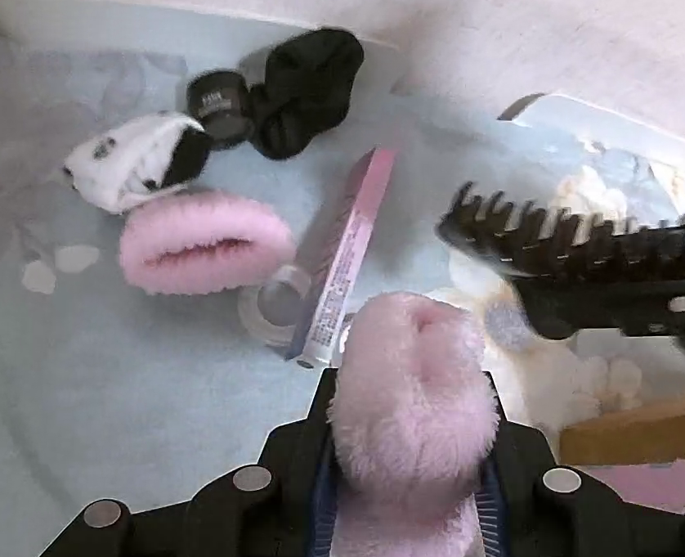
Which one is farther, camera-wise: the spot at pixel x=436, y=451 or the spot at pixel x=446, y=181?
the spot at pixel x=446, y=181
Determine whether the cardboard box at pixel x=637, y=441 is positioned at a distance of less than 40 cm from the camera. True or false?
true
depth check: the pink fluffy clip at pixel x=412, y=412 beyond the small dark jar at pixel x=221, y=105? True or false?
false
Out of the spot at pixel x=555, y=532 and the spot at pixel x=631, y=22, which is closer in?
the spot at pixel x=555, y=532
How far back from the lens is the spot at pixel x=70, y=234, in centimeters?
24.0 cm
